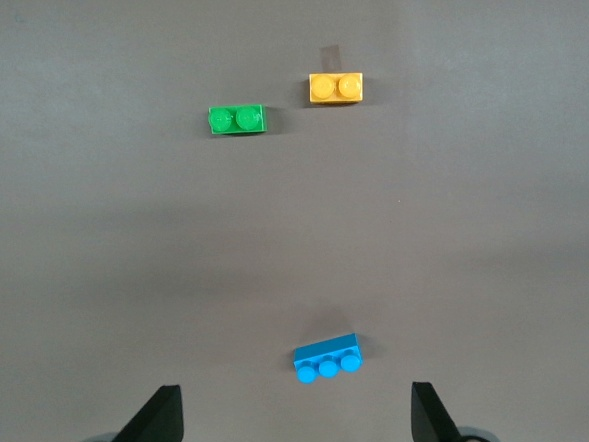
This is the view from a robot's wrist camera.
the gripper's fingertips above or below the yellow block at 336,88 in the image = Below.
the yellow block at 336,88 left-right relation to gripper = Right.
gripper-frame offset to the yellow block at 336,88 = 1.0 inches right, 8.6 inches up, 12.2 inches forward.
